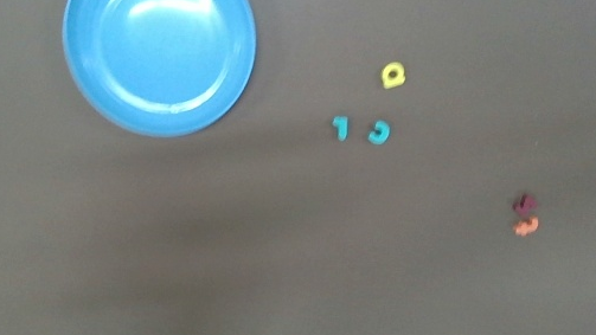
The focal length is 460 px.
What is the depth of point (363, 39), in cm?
51.5
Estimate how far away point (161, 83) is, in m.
0.507
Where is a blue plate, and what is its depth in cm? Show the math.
Pixel: (160, 33)
Opposite edges: (63, 36), (255, 36)
Apparent size = 255 - 63 = 192 px
Real size ≈ 19.8 cm
Distance = focal length × real size / apparent size = 460 × 19.8 / 192 = 47.4 cm
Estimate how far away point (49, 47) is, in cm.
49.3
